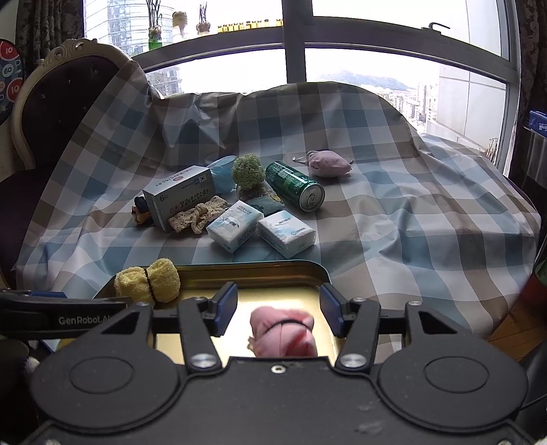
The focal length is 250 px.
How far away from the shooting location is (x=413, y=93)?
0.907m

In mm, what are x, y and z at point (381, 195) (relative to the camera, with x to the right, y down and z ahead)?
(200, -59, 479)

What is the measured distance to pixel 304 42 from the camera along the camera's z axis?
72.9 centimetres

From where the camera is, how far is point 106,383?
0.040m

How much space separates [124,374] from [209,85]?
3.539 ft

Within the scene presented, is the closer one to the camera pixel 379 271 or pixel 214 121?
pixel 379 271

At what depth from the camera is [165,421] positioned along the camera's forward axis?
35 mm

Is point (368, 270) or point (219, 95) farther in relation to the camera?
point (219, 95)

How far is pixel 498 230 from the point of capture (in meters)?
0.356

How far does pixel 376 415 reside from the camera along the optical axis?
0.038m

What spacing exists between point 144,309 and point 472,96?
1.470 meters

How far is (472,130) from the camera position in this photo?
98.9 centimetres

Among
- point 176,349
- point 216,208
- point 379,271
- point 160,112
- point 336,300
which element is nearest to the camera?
point 336,300

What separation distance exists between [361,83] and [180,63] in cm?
74.8

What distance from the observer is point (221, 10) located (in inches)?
28.03

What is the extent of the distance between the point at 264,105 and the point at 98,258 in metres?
0.598

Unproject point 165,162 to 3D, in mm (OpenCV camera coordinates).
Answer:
(-347, -189, 703)

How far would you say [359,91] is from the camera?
2.275 feet

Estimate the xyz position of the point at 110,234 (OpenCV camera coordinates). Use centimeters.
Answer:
(-34.7, 1.9, 43.8)

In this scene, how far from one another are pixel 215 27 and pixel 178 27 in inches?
5.79

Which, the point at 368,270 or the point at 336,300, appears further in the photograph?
the point at 368,270

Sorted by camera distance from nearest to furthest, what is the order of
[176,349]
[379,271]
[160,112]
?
[176,349], [379,271], [160,112]

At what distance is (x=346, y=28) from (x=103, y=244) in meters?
1.012
